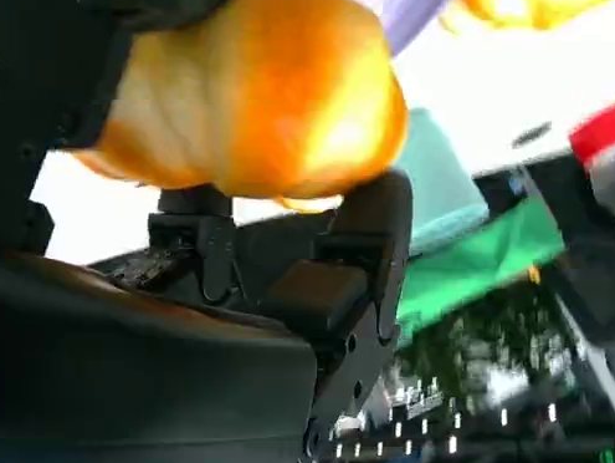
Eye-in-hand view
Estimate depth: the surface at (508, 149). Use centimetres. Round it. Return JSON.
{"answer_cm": 59}
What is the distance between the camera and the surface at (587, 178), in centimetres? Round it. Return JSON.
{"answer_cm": 133}
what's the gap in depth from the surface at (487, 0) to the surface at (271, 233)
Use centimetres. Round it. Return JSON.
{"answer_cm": 67}
